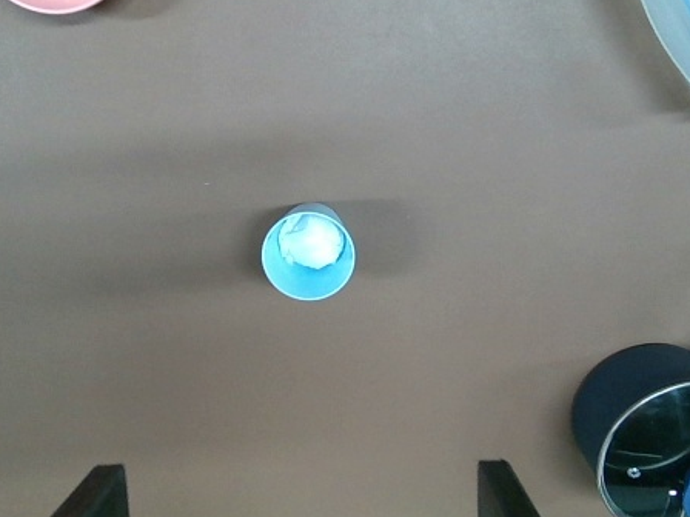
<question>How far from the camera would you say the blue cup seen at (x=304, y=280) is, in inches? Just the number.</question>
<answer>21.0</answer>
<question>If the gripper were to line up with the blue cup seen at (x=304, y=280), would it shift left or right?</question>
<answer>left</answer>
